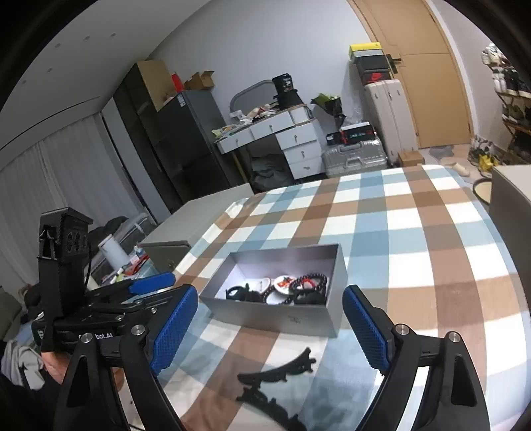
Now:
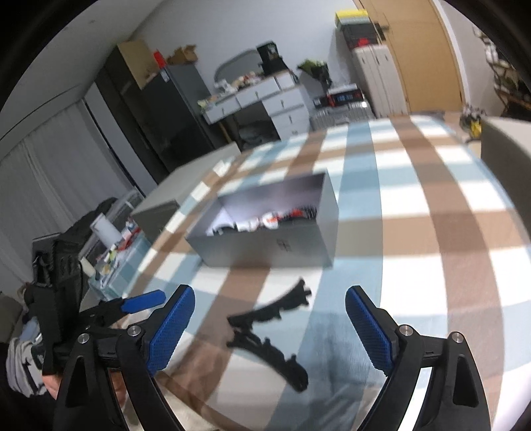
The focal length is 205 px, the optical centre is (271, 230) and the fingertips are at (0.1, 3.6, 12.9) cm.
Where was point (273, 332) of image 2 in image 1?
[279, 394]
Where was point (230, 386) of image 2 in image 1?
out of view
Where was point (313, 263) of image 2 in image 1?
[320, 333]
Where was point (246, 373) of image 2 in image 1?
[252, 425]
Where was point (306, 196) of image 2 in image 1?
[317, 264]
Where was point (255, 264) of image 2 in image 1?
[265, 327]
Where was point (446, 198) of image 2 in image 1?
[451, 265]
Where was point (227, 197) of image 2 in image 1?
[240, 255]
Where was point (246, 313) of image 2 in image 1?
[255, 373]
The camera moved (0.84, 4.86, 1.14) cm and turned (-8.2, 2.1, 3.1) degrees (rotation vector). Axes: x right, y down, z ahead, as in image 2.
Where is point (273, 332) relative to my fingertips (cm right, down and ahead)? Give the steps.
In image 1: (279, 394)
Lens distortion: too large to triangulate
Depth by eye ≈ 17.8 cm
Right of the camera ≈ 0.2 cm
Down from the camera ≈ 9.7 cm
Offset = (right, down, depth) - fingertips = (0.2, 9.7, 17.8) - (0.1, 3.6, 12.9) = (0.1, 6.1, 4.9) cm
Is that point where the fingertips would close? no
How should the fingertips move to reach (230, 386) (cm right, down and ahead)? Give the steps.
In image 1: out of view, so can't triangulate
Depth by eye ≈ 14.7 cm
Right of the camera ≈ -3.8 cm
Down from the camera ≈ 14.5 cm
Offset = (right, down, depth) - fingertips = (-3.8, 14.5, 14.7) - (0.1, 3.6, 12.9) = (-3.9, 10.9, 1.8) cm
Is that point where the fingertips would close? no
